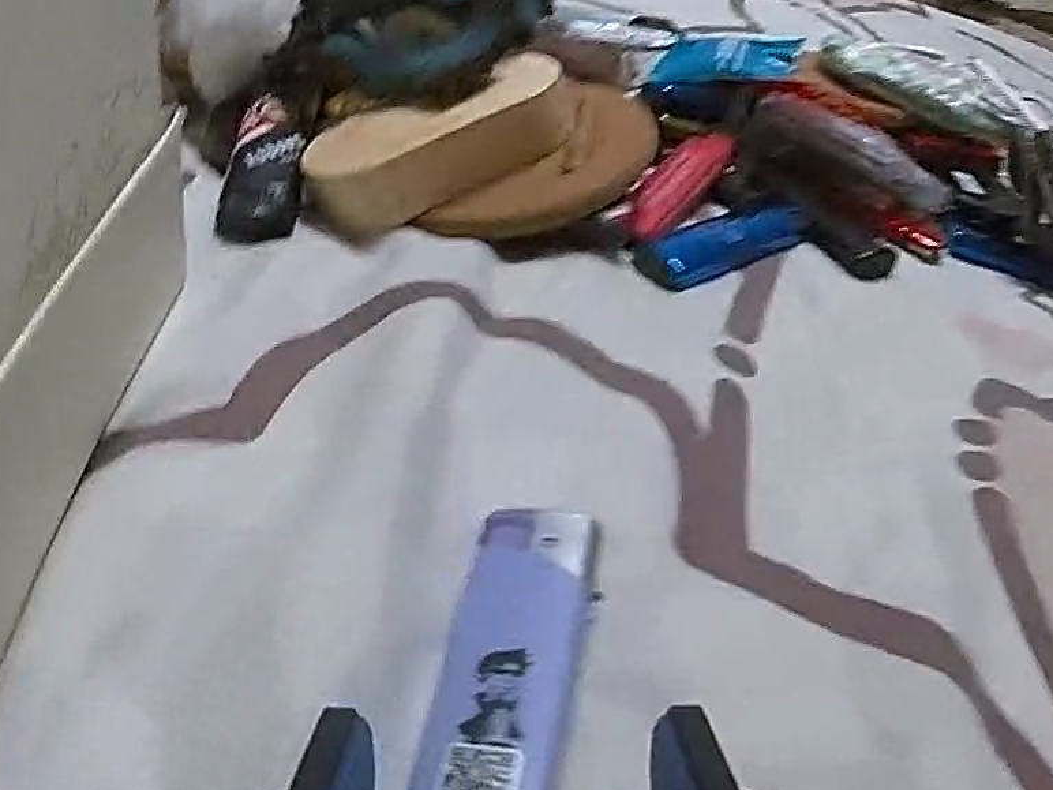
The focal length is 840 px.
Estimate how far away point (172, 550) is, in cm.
15.2
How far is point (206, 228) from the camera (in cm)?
23.5
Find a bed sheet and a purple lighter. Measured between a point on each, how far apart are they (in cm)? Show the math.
Bed sheet: pixel (990, 676), depth ≈ 15.9 cm
Purple lighter: pixel (495, 708), depth ≈ 12.7 cm
Difference in the image plane ≈ 10.7 cm
Depth difference = 15.9 − 12.7 = 3.2 cm
Distance = √(difference in the image plane² + depth difference²) = √(10.7² + 3.2²) = 11.2 cm
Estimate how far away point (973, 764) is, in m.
0.143
